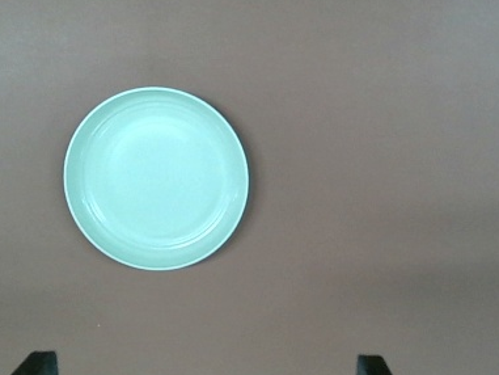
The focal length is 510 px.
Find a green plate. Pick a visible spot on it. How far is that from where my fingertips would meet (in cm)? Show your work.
Where the fingertips would meet: pixel (212, 366), depth ≈ 16.4 cm
Green plate: pixel (156, 177), depth ≈ 56.4 cm
Ahead = object depth − fingertip depth = 56.4 − 16.4 = 40.0 cm
Right of the fingertips ≈ -8.8 cm
Down from the fingertips ≈ -6.4 cm
Total distance = √(ahead² + right² + down²) = √(40.0² + (-8.8)² + (-6.4)²) = 41.5 cm
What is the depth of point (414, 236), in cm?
57.2
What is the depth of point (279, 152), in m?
0.561
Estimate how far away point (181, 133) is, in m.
0.555
